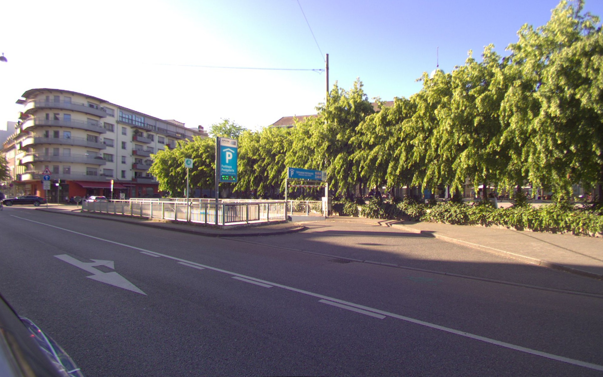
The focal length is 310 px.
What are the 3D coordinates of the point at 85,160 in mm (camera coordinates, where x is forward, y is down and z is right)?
(52955, -4433, -35773)

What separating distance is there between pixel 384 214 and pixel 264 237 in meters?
8.46

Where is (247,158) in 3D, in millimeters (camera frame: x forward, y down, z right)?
(29118, -2600, -4571)

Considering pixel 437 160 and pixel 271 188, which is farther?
pixel 271 188

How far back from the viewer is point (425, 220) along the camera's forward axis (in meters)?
15.8

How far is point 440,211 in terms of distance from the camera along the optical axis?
14879 millimetres

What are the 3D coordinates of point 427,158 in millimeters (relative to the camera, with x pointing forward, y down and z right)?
(14545, -1324, 6065)

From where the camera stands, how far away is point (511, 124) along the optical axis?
1221 cm

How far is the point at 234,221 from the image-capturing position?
13.8 metres

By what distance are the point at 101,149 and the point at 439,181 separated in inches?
2322

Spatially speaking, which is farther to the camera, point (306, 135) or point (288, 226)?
point (306, 135)

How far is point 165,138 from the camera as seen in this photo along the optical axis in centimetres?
7404

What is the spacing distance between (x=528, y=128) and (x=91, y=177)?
61.1 m

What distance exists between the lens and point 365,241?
10588 millimetres

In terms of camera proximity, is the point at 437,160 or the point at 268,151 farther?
the point at 268,151

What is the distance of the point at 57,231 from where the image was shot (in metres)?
13.2

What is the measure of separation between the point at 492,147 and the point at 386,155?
17.2 ft

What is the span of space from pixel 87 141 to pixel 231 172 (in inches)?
2105

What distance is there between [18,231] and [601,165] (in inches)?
877

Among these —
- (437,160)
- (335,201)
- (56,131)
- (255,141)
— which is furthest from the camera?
(56,131)

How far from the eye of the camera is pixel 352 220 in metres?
18.1

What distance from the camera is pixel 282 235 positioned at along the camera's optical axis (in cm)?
1242

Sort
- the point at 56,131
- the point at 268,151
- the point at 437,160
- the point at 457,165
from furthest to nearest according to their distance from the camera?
the point at 56,131, the point at 268,151, the point at 437,160, the point at 457,165
